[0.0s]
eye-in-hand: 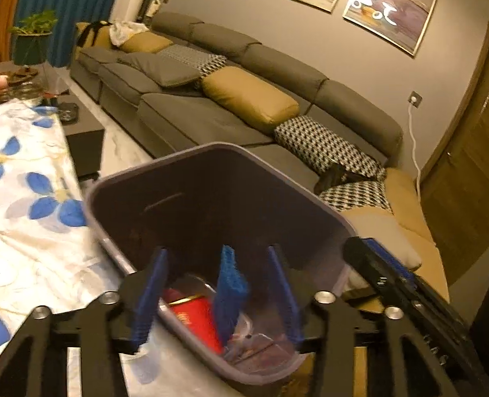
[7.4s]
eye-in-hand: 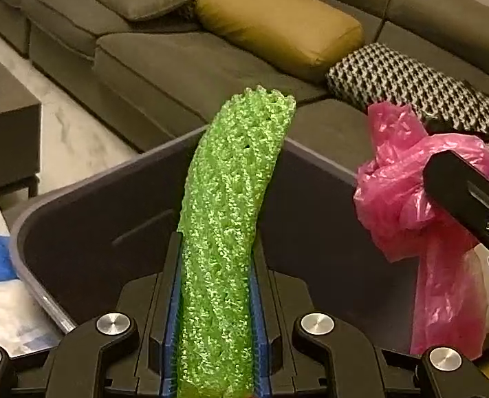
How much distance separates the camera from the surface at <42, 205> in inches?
9 inches

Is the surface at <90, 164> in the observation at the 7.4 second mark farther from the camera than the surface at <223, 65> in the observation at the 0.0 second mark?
no

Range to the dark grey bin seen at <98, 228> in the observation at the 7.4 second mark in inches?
11 inches

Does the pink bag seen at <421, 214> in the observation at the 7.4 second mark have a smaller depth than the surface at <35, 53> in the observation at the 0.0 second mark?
yes

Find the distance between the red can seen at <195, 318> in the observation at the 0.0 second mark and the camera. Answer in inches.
10 inches

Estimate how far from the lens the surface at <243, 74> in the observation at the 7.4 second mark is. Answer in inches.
53 inches

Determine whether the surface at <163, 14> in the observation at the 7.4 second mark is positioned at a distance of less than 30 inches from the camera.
no

